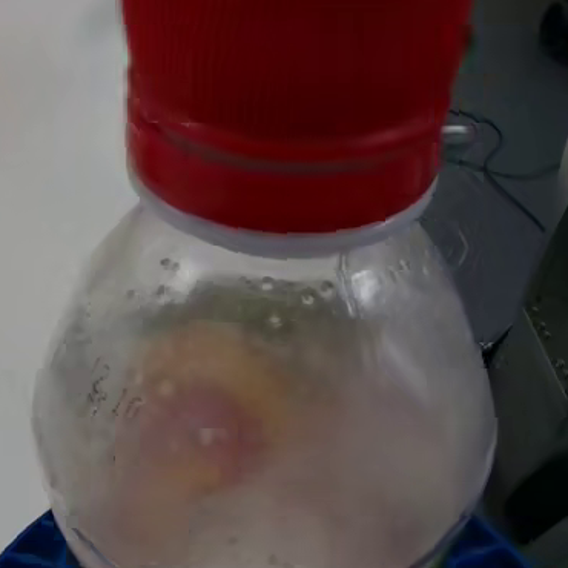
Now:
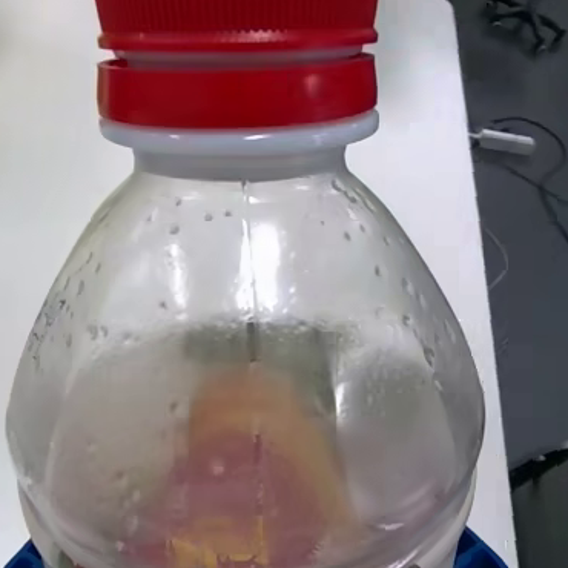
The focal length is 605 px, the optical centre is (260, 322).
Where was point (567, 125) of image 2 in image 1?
[497, 110]
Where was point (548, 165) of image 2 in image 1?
[488, 148]
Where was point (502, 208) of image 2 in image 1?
[452, 195]
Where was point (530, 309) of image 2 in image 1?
[501, 280]
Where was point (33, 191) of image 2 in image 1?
out of view
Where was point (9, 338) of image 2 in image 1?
out of view
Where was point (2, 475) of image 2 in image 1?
out of view
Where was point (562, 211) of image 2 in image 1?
[511, 185]
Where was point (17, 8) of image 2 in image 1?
out of view
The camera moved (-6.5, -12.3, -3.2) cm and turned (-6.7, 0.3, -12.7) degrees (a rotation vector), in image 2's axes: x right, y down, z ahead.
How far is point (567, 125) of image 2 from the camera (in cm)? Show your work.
Match in image 1: (497, 110)
Lens distortion: small
With the camera's turn undone = (497, 110) rotated by (6.7, -0.3, 12.7) degrees = (554, 89)
Parallax in y = 89 - 125 = -36 px
Pixels from centre = 89 - 322 = -233 px
Depth = (focal length * move down - pixels from centre * move ahead) / parallax = (605 * (-12.3) - (-233) * (-3.2)) / (-36) = (-7441.5 - 745.6) / (-36) = -8187.1 / (-36) = 227.4 cm
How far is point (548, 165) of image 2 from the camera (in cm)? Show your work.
Match in image 1: (488, 148)
Lens distortion: small
With the camera's turn undone = (488, 148) rotated by (6.7, -0.3, 12.7) degrees = (534, 127)
Parallax in y = 127 - 165 = -38 px
Pixels from centre = 127 - 322 = -195 px
Depth = (focal length * move down - pixels from centre * move ahead) / parallax = (605 * (-12.3) - (-195) * (-3.2)) / (-38) = (-7441.5 - 624) / (-38) = -8065.5 / (-38) = 212.2 cm
